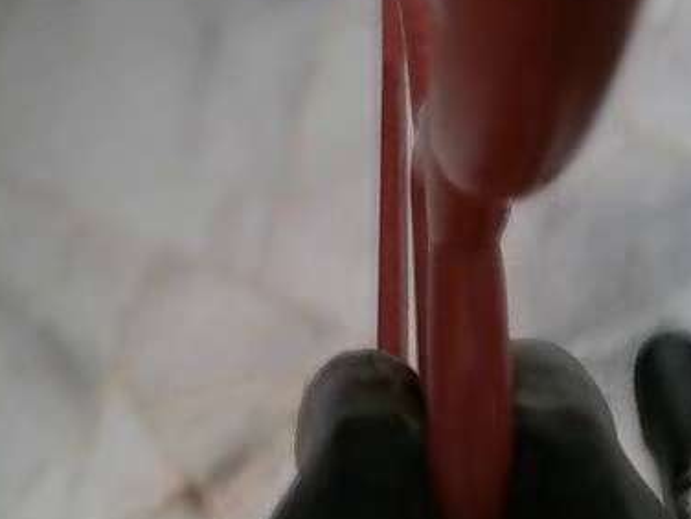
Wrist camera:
closer: the point at (664, 32) or the point at (181, 289): point at (664, 32)
range to the point at (541, 4) (meters): 0.074
distance the point at (664, 32) to the point at (197, 440) (meters): 0.554
the point at (83, 427) minus the point at (600, 85) depth (meters): 0.692
